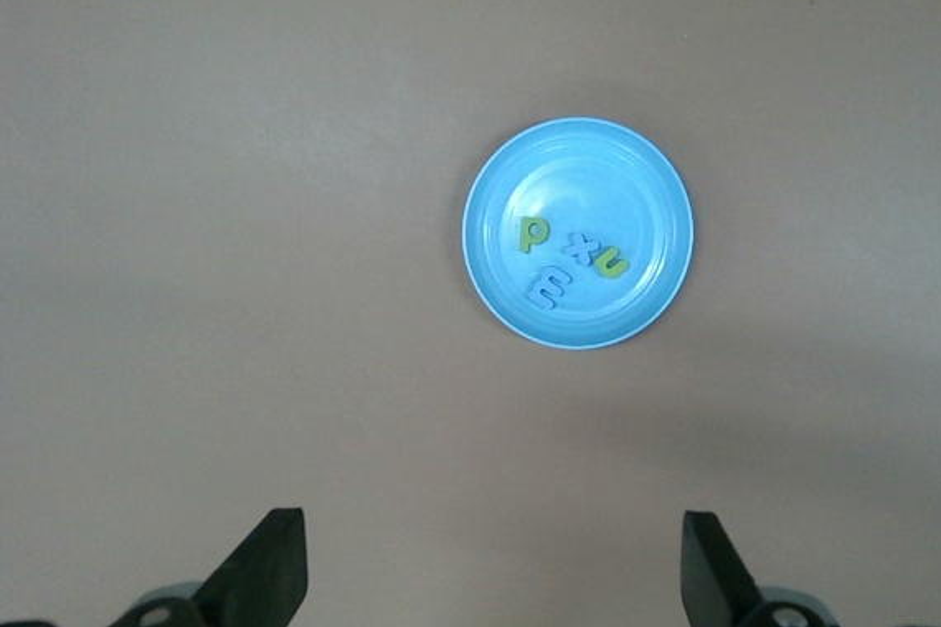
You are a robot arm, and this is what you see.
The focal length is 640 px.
1. Determine how far the end effector tips are from the blue plate seen at (578, 223). No need to be exact. Reply in plain English.
Distance from the fingertips to the blue plate seen at (578, 223): 430 mm.
